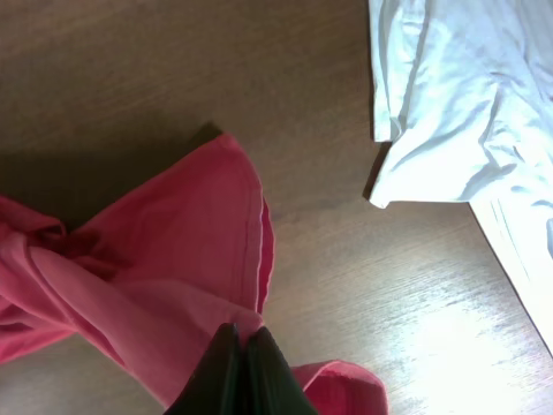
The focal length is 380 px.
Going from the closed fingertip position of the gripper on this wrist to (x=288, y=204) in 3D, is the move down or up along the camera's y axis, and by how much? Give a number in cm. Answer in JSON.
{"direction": "up", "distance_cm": 3.8}

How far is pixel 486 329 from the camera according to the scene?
17.41 inches

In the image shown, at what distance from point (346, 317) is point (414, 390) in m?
0.116

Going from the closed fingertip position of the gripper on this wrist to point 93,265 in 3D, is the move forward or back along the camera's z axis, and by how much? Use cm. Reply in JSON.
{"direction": "forward", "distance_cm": 24.7}

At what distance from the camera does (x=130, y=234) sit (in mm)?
356

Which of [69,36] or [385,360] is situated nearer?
[69,36]

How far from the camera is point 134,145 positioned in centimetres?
38.5

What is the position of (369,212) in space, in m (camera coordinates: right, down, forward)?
(0.100, 0.006, 0.419)

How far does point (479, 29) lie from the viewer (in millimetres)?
415

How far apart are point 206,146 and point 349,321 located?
0.808ft

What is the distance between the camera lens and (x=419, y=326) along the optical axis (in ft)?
1.420

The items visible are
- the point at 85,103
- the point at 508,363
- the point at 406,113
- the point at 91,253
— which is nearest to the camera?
the point at 91,253

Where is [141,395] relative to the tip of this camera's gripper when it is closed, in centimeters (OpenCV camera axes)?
(-14.1, 17.4, 30.6)

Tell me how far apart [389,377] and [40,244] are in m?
0.398

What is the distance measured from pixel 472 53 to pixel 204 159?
1.003 ft

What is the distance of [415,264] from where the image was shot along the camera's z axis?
1.406 feet

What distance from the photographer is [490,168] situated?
421 mm

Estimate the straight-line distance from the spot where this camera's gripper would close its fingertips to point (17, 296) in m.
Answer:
0.309

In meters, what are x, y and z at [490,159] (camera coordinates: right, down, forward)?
(0.226, -0.051, 0.420)

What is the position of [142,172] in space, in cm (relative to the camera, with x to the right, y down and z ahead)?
(-14.4, -3.8, 38.7)

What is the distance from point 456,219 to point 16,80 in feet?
1.634

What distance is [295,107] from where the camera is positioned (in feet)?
1.323

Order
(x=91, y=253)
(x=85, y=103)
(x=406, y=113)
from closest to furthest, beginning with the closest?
1. (x=91, y=253)
2. (x=85, y=103)
3. (x=406, y=113)

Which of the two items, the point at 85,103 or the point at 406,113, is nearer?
the point at 85,103

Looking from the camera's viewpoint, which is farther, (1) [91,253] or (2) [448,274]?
(2) [448,274]

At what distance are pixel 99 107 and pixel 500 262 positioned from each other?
471 millimetres

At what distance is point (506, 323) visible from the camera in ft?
1.459
